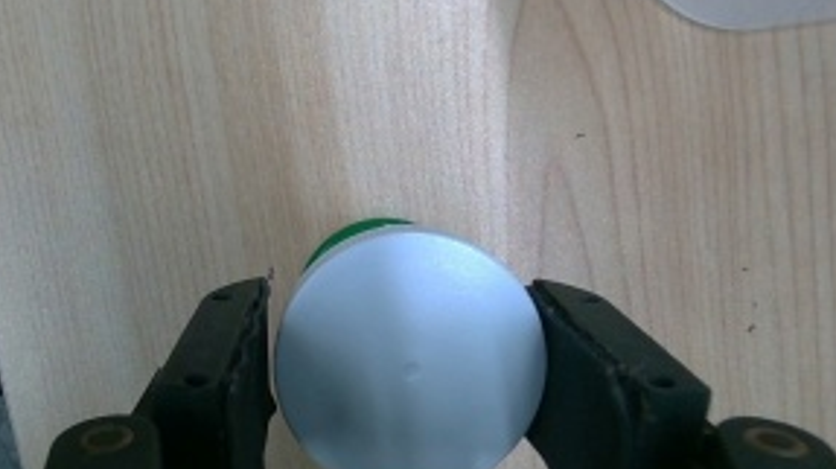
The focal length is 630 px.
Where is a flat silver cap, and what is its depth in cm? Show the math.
Position in the image: (406, 383)
Opposite edges: (281, 331), (541, 396)
Size in the image = √((541 - 281)² + (396 - 331)²) = 268 px
Actual size ≈ 3.9 cm
Depth = focal length · actual size / size in the image = 630 · 3.9 / 268 = 9.2 cm
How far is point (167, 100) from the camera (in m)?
0.137
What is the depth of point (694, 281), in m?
0.144
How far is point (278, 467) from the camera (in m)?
0.150
